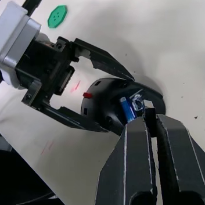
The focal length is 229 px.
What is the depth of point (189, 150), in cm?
7.0
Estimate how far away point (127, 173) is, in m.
0.064
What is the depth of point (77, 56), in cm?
24.6
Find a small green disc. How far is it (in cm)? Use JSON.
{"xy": [57, 15], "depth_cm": 41.7}
